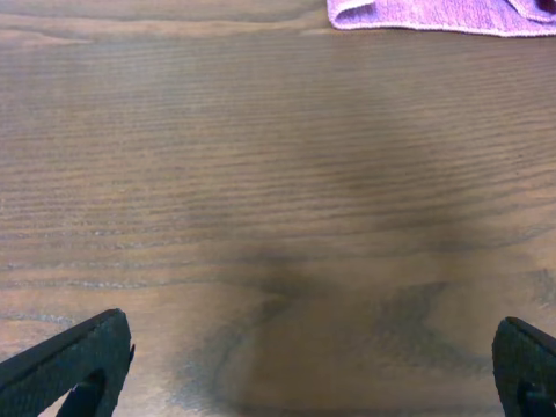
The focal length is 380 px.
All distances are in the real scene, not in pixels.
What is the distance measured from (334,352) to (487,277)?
0.086m

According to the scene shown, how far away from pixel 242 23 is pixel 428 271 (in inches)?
8.02

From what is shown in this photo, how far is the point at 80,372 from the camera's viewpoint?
79 millimetres

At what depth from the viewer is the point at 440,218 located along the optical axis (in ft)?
0.638

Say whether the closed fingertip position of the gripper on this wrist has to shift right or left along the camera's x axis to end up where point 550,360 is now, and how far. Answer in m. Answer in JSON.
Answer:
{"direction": "right", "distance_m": 0.046}

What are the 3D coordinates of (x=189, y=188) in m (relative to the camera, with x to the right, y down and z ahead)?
(-0.046, -0.011, 0.204)

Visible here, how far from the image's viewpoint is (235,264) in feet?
0.607

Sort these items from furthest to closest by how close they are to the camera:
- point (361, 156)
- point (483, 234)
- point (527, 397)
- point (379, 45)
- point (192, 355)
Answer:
point (379, 45), point (361, 156), point (483, 234), point (192, 355), point (527, 397)

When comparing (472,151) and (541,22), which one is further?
(541,22)

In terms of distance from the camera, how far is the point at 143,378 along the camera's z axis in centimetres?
16.3

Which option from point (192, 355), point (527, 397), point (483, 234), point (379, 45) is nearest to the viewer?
point (527, 397)

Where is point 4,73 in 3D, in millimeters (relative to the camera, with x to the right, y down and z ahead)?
(-166, -82, 241)

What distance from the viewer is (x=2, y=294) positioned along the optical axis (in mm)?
180

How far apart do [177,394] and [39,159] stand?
0.476 ft

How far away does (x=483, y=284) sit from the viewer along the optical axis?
0.178m

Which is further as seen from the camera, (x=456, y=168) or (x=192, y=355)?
(x=456, y=168)

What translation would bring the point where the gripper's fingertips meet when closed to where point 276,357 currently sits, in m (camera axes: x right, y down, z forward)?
(-0.008, 0.031, 0.071)

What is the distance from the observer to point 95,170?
0.687 ft

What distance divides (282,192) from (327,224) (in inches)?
1.17

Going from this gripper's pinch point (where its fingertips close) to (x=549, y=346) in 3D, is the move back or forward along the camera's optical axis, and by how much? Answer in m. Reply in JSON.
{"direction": "back", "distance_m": 0.023}

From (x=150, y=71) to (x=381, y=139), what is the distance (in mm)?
150

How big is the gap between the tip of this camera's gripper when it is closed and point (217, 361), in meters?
0.085

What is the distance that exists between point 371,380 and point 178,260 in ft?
0.343

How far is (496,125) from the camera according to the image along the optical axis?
0.728 feet

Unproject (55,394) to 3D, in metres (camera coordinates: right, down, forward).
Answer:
(-0.041, 0.034, 0.072)

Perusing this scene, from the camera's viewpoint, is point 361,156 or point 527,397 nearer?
point 527,397

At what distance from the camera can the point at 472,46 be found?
0.830 feet
